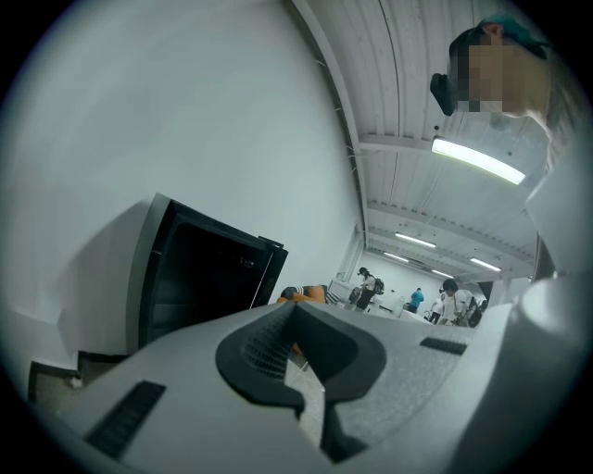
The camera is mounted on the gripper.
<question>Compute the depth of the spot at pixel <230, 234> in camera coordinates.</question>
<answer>0.35 m</answer>
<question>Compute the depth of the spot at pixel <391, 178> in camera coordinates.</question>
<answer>2.10 m</answer>
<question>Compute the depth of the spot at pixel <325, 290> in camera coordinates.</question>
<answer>2.58 m</answer>
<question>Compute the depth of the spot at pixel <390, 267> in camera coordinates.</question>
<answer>5.45 m</answer>
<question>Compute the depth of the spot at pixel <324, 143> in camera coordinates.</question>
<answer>1.29 m</answer>
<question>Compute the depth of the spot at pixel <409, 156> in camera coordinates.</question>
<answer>1.51 m</answer>
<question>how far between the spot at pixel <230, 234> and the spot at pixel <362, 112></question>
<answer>2.01 m</answer>
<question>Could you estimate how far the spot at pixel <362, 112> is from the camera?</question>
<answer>1.27 m</answer>
